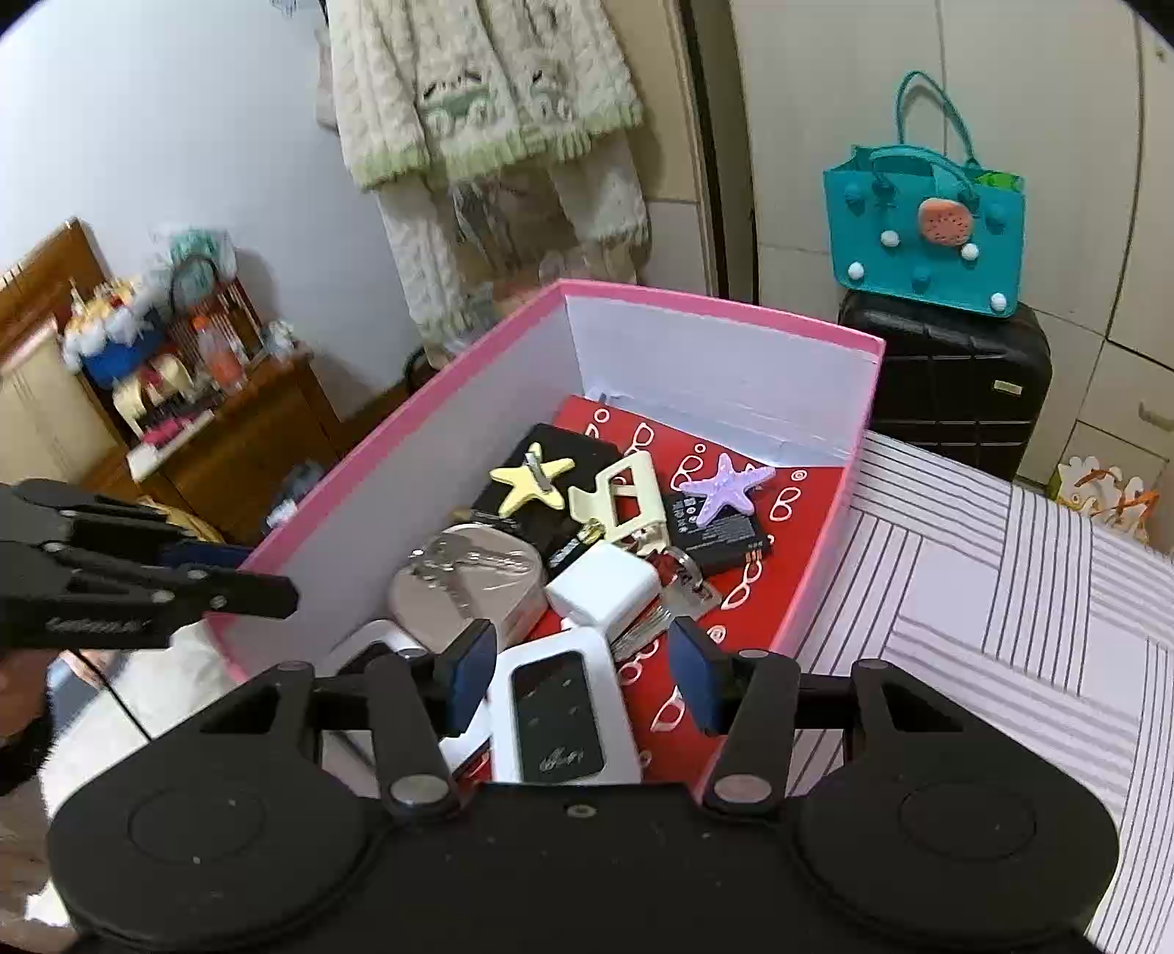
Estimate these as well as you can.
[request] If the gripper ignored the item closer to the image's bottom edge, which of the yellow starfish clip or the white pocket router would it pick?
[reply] The yellow starfish clip
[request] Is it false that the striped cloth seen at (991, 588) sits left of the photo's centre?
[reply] Yes
